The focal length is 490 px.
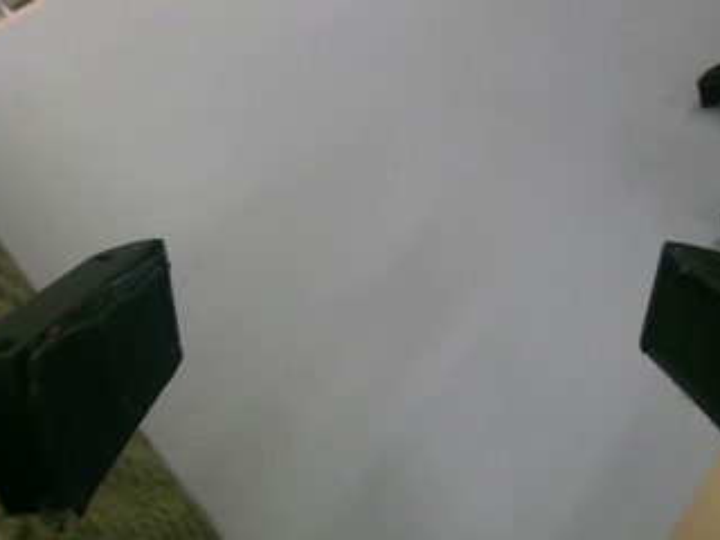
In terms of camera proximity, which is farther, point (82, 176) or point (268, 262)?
point (82, 176)

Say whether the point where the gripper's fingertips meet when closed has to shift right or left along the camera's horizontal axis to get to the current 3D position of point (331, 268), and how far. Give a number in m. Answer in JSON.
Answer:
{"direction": "left", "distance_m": 0.029}

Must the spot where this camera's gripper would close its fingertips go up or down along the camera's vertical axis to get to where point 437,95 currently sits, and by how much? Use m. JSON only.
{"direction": "up", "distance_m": 0.114}

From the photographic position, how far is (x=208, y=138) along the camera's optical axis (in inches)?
11.83

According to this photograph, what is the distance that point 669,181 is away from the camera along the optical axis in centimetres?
26.0

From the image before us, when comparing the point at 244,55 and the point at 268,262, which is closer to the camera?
the point at 268,262

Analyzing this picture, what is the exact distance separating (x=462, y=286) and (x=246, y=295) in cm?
11.0

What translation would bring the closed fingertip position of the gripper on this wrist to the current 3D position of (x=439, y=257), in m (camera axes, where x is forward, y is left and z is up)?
(0.140, -0.027, 0.013)

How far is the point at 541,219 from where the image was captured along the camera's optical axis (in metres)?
0.256

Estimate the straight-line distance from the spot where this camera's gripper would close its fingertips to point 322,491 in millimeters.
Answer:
134

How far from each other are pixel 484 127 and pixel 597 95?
7.3cm

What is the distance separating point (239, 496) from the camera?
21.0 centimetres

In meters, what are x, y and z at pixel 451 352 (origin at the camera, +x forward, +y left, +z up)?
(0.231, -0.044, -0.039)

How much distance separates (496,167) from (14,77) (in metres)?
0.330

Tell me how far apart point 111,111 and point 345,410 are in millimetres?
246

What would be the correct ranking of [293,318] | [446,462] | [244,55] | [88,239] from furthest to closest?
1. [244,55]
2. [88,239]
3. [293,318]
4. [446,462]

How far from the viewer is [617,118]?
0.280m

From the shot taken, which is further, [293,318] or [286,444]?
[293,318]

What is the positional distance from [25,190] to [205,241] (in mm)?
122

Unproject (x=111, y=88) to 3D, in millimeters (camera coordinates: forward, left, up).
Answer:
(327, 165, 120)

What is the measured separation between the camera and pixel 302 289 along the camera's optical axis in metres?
0.251

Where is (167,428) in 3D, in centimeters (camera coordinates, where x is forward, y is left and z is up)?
(22.5, 8.8, -7.2)

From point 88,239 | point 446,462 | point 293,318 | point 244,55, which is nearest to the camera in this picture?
point 446,462

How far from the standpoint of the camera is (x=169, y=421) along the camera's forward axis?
226 millimetres

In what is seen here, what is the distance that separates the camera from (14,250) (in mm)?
274

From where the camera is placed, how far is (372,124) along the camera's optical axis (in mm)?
292

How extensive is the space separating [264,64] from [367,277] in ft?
0.566
